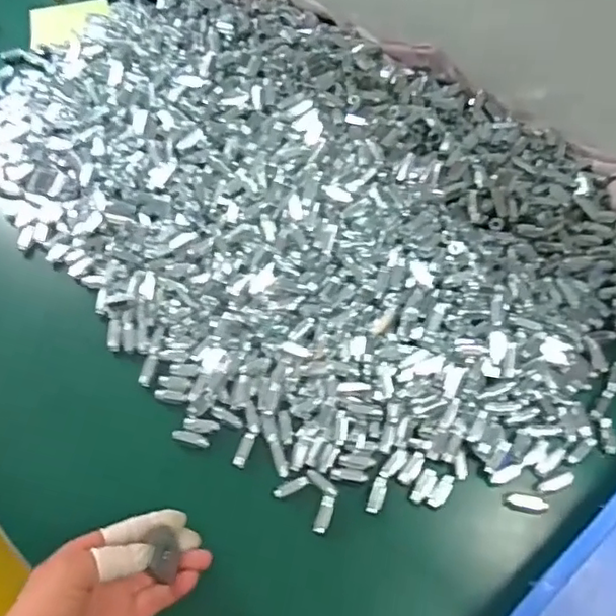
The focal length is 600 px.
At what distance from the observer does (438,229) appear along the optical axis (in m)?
0.51

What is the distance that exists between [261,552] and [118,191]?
0.35 metres

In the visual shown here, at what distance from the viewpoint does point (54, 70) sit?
653 mm

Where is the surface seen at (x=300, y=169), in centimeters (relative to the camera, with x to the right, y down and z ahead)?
(-0.8, -12.5, 53.0)

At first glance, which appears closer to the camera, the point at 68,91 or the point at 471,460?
the point at 471,460

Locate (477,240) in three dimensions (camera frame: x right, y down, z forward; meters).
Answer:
(0.149, -0.061, 0.538)

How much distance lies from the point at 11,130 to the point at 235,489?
1.488ft

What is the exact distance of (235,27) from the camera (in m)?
0.61

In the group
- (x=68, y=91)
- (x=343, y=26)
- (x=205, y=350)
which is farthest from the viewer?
(x=343, y=26)

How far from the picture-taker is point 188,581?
0.42 meters

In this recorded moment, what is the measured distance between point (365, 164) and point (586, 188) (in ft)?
0.72

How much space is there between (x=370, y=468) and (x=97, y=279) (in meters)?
0.30

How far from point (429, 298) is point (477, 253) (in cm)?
6.5

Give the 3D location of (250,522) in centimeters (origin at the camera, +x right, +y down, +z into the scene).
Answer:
(-4.7, 17.0, 48.7)

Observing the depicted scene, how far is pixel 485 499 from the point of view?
48.8cm

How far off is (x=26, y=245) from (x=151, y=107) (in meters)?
0.19

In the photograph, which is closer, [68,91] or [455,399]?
[455,399]

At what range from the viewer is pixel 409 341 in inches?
20.24

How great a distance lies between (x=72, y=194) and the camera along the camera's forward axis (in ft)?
1.95

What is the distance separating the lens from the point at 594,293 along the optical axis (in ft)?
1.84

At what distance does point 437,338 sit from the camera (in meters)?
0.51

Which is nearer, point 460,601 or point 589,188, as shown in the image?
point 460,601

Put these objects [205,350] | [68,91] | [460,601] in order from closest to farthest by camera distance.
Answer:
[460,601], [205,350], [68,91]
